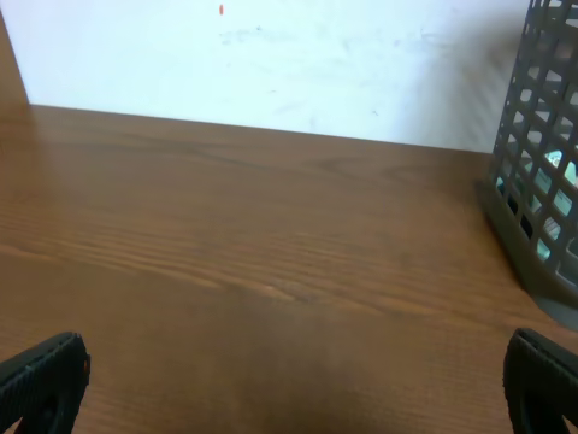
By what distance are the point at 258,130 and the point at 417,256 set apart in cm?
33.1

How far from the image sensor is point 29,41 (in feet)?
1.949

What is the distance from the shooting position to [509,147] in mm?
394

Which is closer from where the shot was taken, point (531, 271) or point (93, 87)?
point (531, 271)

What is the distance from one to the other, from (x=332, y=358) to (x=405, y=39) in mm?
430

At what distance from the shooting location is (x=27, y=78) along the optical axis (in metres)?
0.631

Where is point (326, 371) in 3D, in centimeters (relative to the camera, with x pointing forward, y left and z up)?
(27.3, -2.6, -10.8)

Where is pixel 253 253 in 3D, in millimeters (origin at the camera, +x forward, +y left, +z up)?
(370, 34, -35)

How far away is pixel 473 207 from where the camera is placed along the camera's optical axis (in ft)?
1.514

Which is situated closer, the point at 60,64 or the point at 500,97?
the point at 500,97

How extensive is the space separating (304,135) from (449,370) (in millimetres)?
410

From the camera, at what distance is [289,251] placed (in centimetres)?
37.7

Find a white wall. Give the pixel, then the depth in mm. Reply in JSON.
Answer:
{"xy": [245, 60], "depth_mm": 565}

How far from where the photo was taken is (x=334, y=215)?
43.2cm

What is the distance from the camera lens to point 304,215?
42.8 cm

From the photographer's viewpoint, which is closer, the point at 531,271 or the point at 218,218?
the point at 531,271

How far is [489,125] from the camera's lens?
569mm

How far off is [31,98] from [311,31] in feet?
1.607
